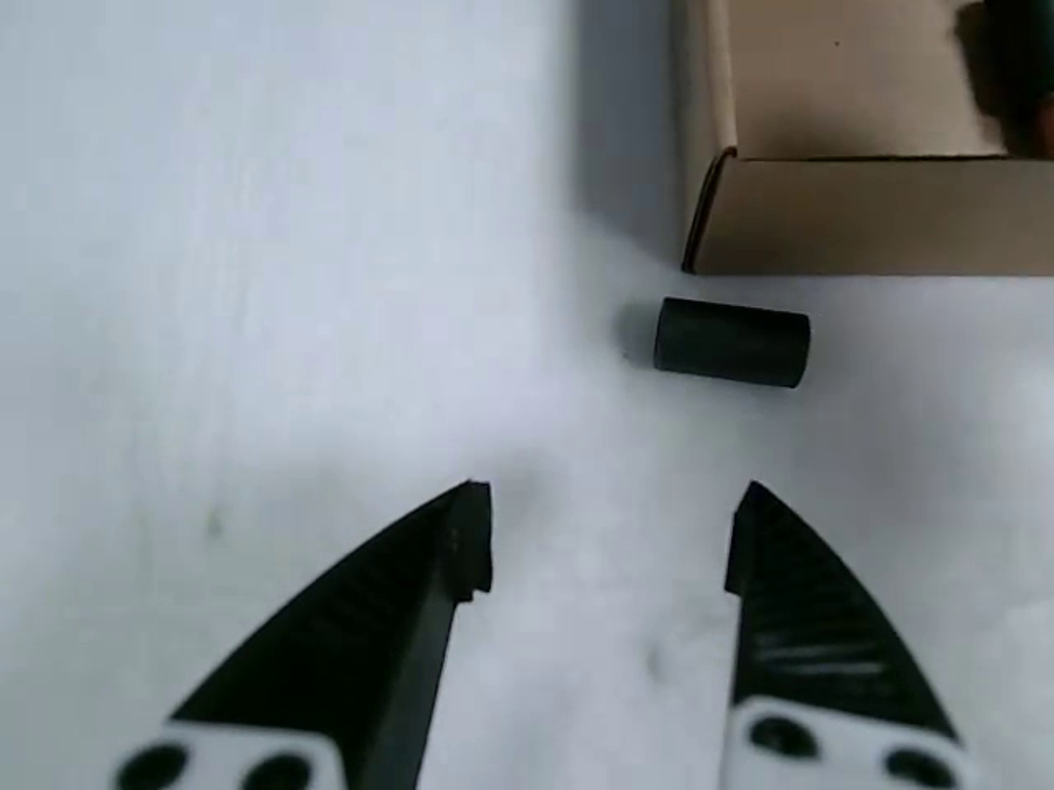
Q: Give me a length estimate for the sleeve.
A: ~3.5 cm
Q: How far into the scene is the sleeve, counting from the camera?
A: ~17.8 cm
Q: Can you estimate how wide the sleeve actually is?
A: ~1.8 cm
